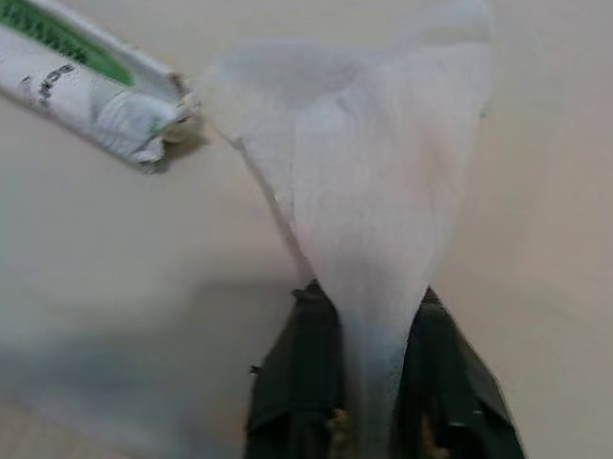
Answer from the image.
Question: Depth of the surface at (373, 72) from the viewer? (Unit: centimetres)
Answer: Roughly 10.5 centimetres.

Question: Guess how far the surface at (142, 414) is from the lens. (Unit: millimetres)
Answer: 96 millimetres.

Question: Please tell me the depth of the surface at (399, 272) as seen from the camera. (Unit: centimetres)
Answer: Around 7.9 centimetres.

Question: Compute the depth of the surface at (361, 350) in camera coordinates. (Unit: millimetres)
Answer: 82 millimetres, roughly.

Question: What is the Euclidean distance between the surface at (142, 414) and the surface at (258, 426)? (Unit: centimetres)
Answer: approx 4.5 centimetres

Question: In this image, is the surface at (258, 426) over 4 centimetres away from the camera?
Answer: yes

